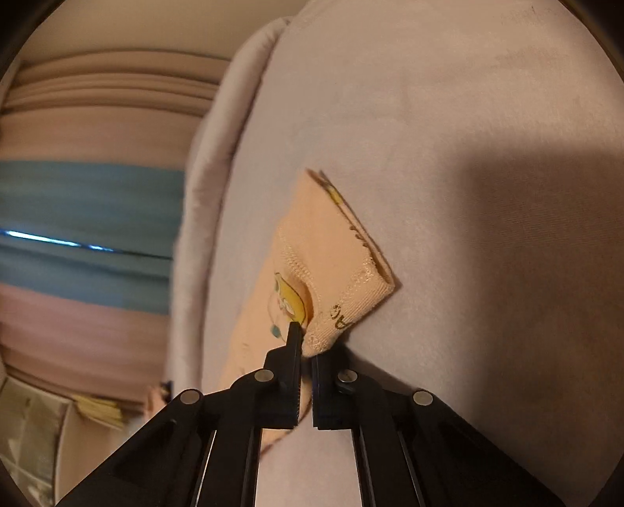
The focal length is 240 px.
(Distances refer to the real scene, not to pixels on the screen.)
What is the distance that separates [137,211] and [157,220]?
0.129 meters

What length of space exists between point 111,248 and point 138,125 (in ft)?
2.191

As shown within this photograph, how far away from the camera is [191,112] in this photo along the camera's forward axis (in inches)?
40.35

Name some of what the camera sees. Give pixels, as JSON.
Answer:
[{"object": "sleeve cuff", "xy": [361, 300]}]

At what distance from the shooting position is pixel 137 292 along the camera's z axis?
1.017m

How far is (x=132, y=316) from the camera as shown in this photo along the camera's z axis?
889 mm

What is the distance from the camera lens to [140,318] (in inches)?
35.86

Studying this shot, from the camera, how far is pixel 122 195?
0.935 meters

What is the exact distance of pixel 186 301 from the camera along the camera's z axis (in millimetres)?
476

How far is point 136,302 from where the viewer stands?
1.007 m

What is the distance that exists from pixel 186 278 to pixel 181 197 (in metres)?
0.810

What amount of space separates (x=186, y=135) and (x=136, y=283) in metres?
0.825

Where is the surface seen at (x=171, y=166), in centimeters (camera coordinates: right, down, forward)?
(-72.6, -46.0, 103.7)

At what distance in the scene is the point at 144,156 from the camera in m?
0.952

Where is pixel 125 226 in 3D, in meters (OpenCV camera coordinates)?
(-0.963, -0.152, 0.972)
